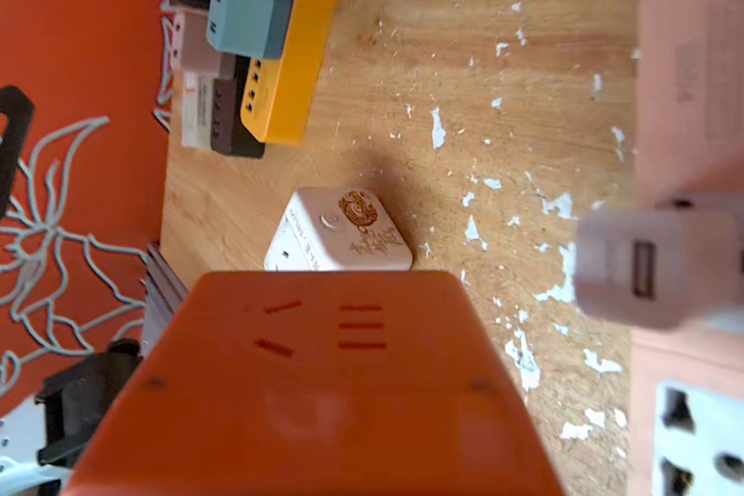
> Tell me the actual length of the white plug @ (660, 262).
4.2 cm
